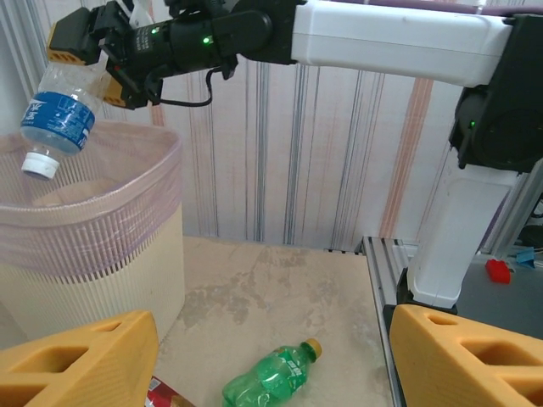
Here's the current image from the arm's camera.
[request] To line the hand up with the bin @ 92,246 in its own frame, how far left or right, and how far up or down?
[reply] Left 7.3 in, down 4.8 in.
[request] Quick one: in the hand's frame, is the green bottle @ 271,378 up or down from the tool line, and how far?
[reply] Down 12.5 in.
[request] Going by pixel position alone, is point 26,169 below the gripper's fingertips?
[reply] No.
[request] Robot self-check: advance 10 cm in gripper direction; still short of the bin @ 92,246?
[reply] Yes.
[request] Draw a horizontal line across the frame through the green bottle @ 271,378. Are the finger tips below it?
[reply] No.
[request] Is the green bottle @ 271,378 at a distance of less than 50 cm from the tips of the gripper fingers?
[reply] Yes.
